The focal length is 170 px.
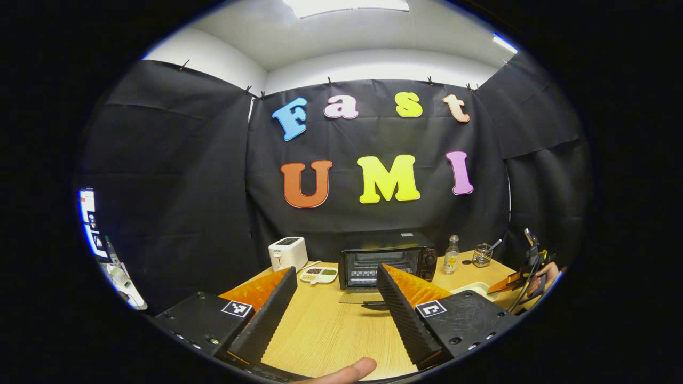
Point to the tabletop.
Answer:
(331, 330)

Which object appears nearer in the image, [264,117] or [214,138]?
[214,138]

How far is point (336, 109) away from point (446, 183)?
2.735ft

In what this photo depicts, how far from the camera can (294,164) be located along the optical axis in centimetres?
96.1

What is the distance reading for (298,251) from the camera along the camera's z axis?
72.4cm

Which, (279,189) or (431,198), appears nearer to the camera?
(431,198)

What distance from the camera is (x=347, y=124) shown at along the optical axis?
95.6 centimetres

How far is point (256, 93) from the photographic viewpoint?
39.80 inches

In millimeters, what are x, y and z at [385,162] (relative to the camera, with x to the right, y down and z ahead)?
(260, -209, 915)

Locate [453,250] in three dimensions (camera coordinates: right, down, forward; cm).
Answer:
(42.7, 23.7, 50.3)

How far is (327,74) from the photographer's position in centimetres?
117.4

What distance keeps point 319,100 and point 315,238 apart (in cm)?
100.4

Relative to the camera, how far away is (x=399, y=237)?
0.610 metres

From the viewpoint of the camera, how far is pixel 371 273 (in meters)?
0.576

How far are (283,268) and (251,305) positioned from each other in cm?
67.9

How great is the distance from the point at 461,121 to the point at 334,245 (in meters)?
1.219

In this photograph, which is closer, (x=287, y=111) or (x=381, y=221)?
(x=381, y=221)

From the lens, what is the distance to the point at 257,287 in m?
0.094
